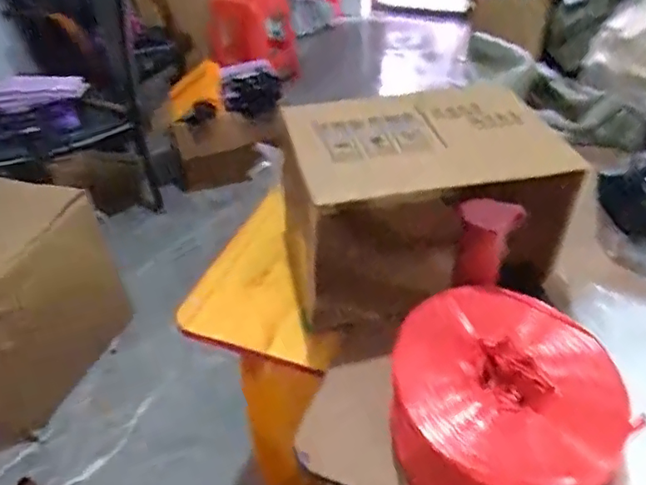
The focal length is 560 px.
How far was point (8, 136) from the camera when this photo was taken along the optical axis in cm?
187.7

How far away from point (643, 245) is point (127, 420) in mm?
1359

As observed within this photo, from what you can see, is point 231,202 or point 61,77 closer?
point 61,77

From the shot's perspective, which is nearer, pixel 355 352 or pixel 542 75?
pixel 355 352

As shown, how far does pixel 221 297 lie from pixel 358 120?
36.7 centimetres

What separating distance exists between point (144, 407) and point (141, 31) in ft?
4.04

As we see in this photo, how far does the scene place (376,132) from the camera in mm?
875

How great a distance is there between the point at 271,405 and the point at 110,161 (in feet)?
4.65

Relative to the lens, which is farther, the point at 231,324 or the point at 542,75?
the point at 542,75

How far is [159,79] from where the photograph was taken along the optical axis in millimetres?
2271

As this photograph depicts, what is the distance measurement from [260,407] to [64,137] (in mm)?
1227

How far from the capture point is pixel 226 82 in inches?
81.36

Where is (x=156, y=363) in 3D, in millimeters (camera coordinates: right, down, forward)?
(-537, 391, 1818)

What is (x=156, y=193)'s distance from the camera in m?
2.45

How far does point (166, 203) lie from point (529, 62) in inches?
60.94

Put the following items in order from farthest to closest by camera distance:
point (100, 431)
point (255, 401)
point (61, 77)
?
point (61, 77) > point (100, 431) > point (255, 401)

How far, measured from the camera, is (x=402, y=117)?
0.89 metres

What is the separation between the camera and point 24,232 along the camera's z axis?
1.45 meters

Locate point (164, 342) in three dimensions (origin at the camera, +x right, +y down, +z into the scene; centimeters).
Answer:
(-51.1, 32.3, 181.2)

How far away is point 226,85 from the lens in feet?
6.84

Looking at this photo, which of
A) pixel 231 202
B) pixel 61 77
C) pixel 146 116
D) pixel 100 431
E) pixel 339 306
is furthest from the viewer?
pixel 231 202

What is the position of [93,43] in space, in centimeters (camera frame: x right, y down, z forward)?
(-64.7, -56.0, 158.6)

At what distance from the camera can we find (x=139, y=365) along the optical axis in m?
1.82
